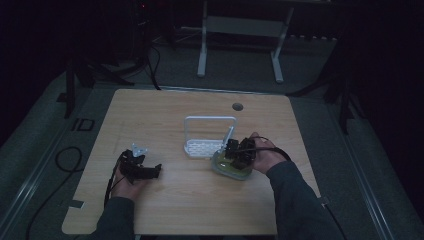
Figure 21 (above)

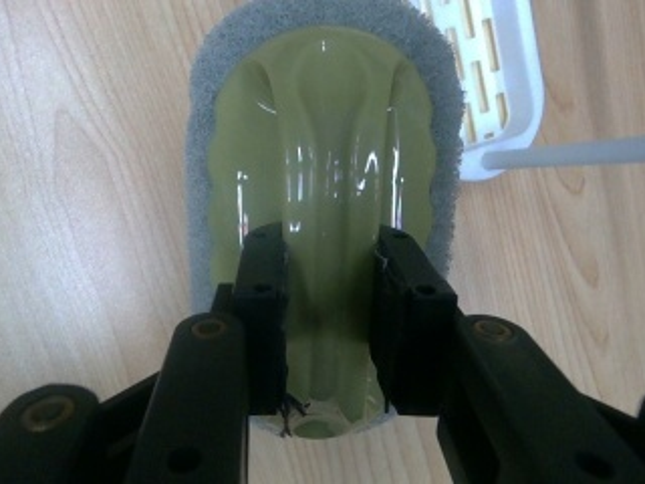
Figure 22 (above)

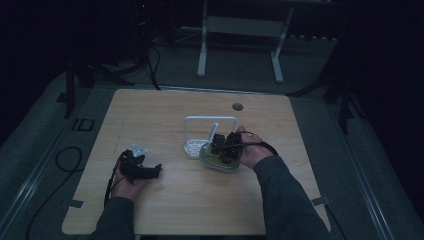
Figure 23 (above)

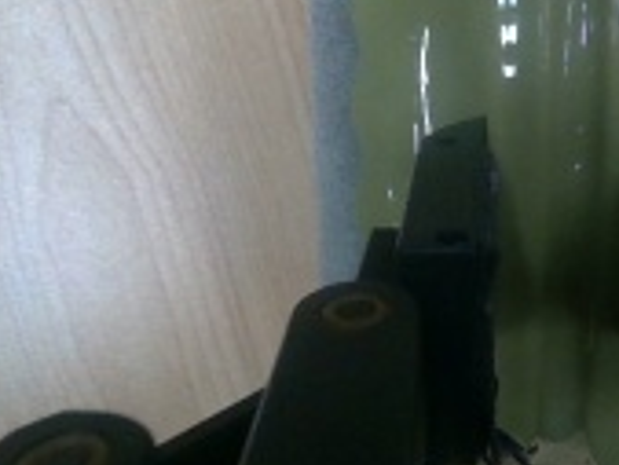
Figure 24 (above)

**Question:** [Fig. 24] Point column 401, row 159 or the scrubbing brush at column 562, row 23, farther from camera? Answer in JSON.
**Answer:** {"estimate": "point column 401, row 159"}

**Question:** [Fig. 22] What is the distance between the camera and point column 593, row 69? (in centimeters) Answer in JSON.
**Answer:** {"estimate_cm": 22.6}

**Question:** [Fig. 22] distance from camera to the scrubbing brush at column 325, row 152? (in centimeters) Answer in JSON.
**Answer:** {"estimate_cm": 9.2}

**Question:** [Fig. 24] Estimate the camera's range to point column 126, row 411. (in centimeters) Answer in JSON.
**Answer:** {"estimate_cm": 21.2}

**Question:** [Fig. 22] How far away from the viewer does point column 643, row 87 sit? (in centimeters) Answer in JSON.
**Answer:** {"estimate_cm": 23.6}

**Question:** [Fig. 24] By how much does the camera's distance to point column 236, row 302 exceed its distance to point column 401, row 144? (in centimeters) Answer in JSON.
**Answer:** {"estimate_cm": 9.7}

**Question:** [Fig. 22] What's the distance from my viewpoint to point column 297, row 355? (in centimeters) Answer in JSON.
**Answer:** {"estimate_cm": 9.5}

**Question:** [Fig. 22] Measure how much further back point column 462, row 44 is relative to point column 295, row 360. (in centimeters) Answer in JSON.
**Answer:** {"estimate_cm": 9.7}

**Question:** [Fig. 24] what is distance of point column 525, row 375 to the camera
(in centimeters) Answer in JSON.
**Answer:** {"estimate_cm": 9.6}

